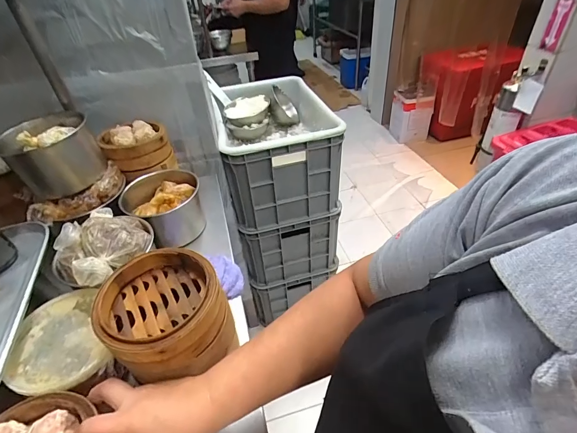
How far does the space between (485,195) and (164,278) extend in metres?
0.378

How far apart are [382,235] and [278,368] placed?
1.641 meters

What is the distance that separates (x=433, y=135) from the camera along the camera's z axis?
2.641 meters

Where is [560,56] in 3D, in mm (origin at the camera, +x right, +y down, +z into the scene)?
(1301, -766, 1555)

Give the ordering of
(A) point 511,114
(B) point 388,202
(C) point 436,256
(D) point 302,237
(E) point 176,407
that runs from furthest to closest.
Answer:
(B) point 388,202, (A) point 511,114, (D) point 302,237, (E) point 176,407, (C) point 436,256

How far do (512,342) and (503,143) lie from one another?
1.675 meters

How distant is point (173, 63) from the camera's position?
0.682 meters

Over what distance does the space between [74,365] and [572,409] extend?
0.493 m

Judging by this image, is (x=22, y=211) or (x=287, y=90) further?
(x=287, y=90)

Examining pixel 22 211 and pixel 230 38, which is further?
pixel 230 38

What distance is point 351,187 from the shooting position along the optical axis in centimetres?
223.7

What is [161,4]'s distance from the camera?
1.979 ft

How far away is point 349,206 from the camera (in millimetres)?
2142

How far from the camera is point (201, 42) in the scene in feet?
4.692

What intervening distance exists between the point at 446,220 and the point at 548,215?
2.85 inches

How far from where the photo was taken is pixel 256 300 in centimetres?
135.1

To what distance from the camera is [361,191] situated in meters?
2.223

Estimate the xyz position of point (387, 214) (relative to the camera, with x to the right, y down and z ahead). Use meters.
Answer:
(0.629, -0.015, 2.057)

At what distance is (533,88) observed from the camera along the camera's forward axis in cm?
160.7

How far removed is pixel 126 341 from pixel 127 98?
0.543 meters

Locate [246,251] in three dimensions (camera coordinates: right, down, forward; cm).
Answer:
(-14.5, 12.4, 113.6)

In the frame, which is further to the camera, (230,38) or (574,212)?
(230,38)

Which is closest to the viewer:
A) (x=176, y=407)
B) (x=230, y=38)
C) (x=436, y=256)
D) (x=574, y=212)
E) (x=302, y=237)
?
(x=574, y=212)
